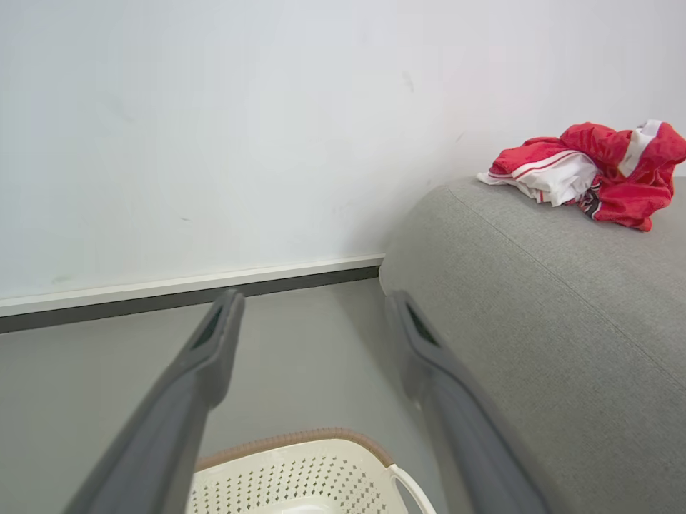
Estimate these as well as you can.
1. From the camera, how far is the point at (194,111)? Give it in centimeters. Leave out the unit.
46.7
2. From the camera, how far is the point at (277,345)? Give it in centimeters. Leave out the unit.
65.3
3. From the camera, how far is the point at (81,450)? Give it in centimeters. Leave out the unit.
42.5
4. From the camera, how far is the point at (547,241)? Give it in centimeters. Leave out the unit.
47.4
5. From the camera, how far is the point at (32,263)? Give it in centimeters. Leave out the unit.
47.9
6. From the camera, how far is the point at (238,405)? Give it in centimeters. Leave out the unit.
53.8
